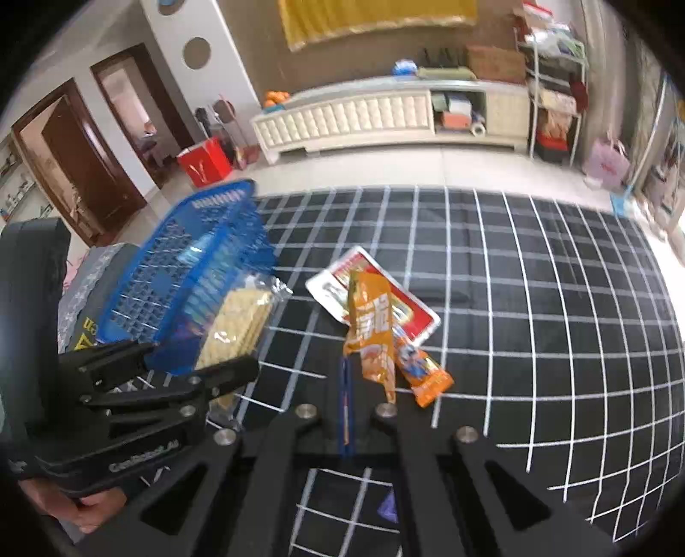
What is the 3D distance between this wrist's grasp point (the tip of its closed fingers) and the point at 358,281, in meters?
0.044

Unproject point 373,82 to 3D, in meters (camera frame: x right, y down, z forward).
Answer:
(0.169, -1.202, 1.159)

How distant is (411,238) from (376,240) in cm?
5.0

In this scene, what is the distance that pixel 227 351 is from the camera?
5.92 inches

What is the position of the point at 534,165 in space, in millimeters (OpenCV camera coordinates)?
(1071, -711, 1065)

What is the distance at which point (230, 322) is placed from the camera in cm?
16.4

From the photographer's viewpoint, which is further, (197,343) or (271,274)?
(271,274)

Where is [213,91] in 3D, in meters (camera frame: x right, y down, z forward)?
(-1.063, -1.628, 1.471)

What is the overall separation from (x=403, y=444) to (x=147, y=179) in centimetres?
356.6

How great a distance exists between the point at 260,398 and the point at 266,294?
0.158 metres

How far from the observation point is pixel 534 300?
0.251m

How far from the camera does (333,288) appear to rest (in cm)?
31.7

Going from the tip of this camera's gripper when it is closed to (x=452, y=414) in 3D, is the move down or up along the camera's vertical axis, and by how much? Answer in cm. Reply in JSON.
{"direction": "down", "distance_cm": 8.0}

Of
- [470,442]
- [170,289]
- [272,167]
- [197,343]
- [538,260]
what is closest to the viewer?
[470,442]

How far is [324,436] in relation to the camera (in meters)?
0.073

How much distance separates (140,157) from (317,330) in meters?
3.436

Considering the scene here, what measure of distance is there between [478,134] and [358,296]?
1.577 m

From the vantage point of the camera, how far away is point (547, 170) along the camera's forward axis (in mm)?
1021

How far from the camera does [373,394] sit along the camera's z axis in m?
0.090

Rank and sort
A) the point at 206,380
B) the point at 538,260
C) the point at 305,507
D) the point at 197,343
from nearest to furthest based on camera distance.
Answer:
the point at 206,380, the point at 197,343, the point at 305,507, the point at 538,260

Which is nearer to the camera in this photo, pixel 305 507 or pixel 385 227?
pixel 305 507

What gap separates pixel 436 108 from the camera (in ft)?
3.832

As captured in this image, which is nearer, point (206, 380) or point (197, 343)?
point (206, 380)

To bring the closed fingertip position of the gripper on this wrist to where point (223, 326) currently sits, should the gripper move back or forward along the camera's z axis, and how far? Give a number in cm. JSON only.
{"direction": "forward", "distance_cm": 3.5}

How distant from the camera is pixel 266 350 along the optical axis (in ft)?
0.999

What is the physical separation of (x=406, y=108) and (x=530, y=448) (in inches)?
61.44

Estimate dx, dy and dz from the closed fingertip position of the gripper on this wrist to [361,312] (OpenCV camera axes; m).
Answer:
(0.008, -0.026, 0.006)
